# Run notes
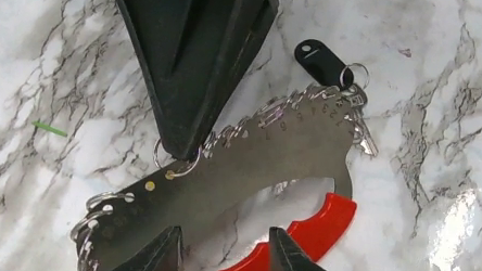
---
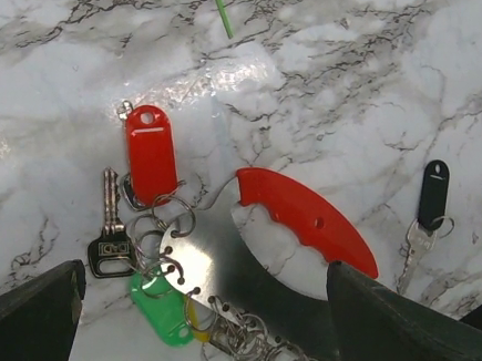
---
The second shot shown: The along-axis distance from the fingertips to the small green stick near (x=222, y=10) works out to 15cm.
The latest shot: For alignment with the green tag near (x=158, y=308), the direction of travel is left.
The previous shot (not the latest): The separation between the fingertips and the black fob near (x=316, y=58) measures 18cm.
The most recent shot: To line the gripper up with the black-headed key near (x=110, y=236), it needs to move 5cm left.
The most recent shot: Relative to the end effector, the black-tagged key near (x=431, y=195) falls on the right.
